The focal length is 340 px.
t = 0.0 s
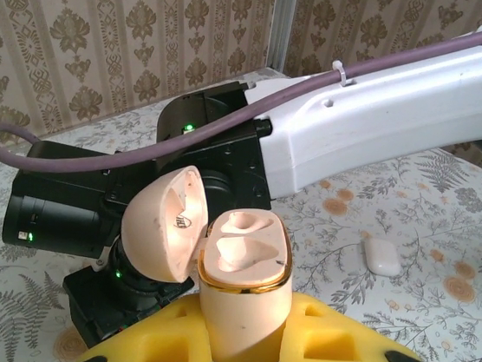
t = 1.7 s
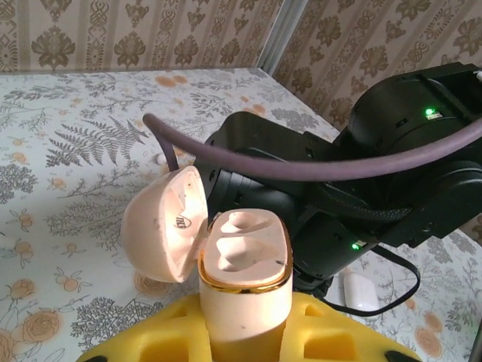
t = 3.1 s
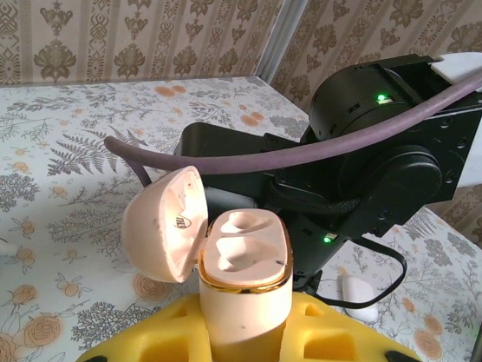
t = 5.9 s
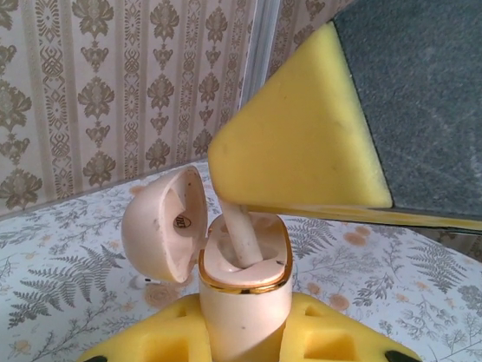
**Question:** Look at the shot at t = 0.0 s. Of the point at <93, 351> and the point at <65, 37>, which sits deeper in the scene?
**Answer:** the point at <65, 37>

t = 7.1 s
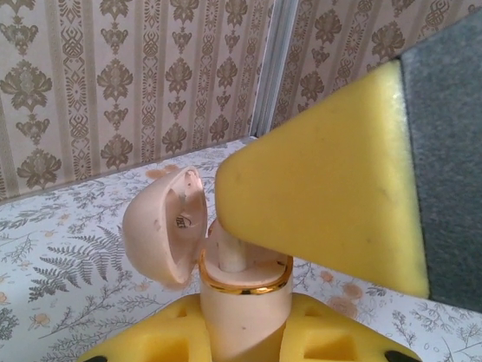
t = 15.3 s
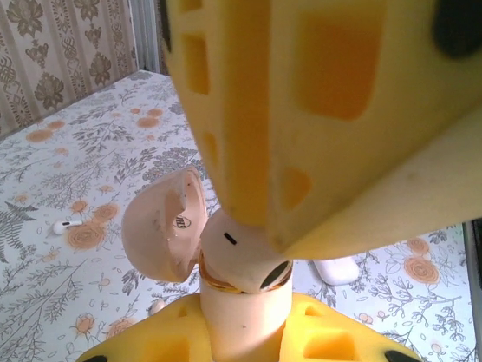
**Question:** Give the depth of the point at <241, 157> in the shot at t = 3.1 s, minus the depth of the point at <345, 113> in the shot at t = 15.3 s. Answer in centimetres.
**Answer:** 11.4 cm

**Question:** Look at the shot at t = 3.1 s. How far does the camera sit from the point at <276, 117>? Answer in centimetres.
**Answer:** 78.0 cm

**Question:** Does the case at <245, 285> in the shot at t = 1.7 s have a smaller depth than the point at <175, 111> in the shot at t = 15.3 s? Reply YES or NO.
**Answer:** YES

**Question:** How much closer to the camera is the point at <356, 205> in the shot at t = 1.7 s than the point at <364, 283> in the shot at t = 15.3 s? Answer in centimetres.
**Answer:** 19.2 cm

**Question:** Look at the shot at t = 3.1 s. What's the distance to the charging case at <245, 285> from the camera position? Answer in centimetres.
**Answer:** 6.8 cm

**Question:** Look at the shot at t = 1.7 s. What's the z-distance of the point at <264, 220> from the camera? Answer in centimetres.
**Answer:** 10.0 cm

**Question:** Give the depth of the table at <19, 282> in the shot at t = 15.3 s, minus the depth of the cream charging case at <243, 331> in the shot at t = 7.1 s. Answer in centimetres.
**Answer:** 27.5 cm

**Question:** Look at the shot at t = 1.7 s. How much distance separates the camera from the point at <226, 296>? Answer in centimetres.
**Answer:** 6.8 cm

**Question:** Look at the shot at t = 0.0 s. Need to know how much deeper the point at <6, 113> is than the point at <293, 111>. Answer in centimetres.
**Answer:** 39.4 cm

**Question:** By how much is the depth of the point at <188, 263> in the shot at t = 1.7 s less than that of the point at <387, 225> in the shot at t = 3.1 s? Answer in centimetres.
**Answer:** 9.8 cm

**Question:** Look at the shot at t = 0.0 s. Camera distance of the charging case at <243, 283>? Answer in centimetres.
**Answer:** 6.8 cm

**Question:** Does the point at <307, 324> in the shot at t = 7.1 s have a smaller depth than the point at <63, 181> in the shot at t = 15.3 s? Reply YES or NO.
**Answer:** YES

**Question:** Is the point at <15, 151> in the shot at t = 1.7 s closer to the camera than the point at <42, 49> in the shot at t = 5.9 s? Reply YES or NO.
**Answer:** YES

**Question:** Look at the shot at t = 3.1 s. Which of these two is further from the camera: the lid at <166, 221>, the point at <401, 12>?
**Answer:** the point at <401, 12>

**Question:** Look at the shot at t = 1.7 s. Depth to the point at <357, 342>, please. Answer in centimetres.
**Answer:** 6.4 cm

